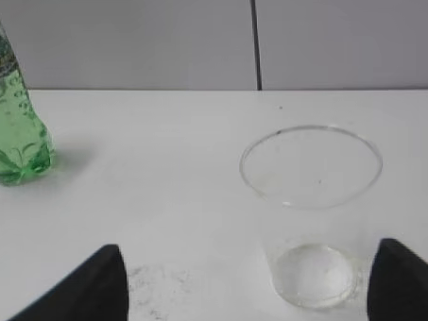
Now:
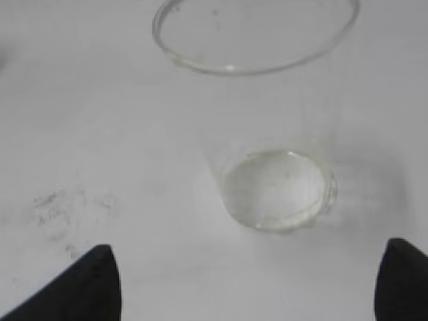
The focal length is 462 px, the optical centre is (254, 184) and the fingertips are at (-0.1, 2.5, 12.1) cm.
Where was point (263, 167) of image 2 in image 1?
[306, 257]
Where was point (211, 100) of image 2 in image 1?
[275, 215]
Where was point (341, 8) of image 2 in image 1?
[369, 158]
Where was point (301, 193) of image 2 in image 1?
[335, 280]
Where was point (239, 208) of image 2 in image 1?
[286, 288]
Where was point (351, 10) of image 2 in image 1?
[377, 166]
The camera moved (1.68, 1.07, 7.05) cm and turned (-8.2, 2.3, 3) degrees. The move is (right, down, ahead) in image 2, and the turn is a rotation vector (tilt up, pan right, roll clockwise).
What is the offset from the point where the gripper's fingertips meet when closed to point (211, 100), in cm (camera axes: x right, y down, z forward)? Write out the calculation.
In image 1: (275, 215)
Lens distortion: small
Without the rotation = (275, 215) rotated by (8.2, -2.3, -3) degrees = (256, 148)
Parallax in y = 148 - 100 = 48 px
Pixels from centre = 148 - 184 = -36 px
Depth = (focal length · move down - pixels from centre · move ahead) / parallax = (462 · 1.07 - (-36) · 7.05) / 48 = (494.34 - (-253.8)) / 48 = 748.14 / 48 = 15.6 cm
Right of the camera = (x - centre x) · depth / focal length = (211 - 254) · 15.6 / 462 = -1.5 cm
Down from the camera = (y - centre y) · depth / focal length = (100 - 184) · 15.6 / 462 = -2.8 cm
Offset = (right, down, depth) - fingertips = (-1.5, -2.8, 15.6) - (-0.1, 2.5, 12.1) = (-1.4, -5.3, 3.5) cm
Between the fingers? no
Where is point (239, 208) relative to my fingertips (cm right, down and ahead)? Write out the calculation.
In image 1: (286, 288)
Lens distortion: small
Without the rotation = (286, 288) rotated by (8.2, -2.3, -3) degrees = (270, 219)
Parallax in x = 270 - 239 = 31 px
Pixels from centre = 270 - 254 = 16 px
Depth = (focal length · move right - pixels from centre · move ahead) / parallax = (462 · 1.68 - 16 · 7.05) / 31 = (776.16 - 112.8) / 31 = 663.36 / 31 = 21.4 cm
Right of the camera = (x - centre x) · depth / focal length = (239 - 254) · 21.4 / 462 = -0.7 cm
Down from the camera = (y - centre y) · depth / focal length = (208 - 184) · 21.4 / 462 = 1.1 cm
Offset = (right, down, depth) - fingertips = (-0.7, 1.1, 21.4) - (-0.1, 2.5, 12.1) = (-0.6, -1.4, 9.3) cm
Between the fingers? no
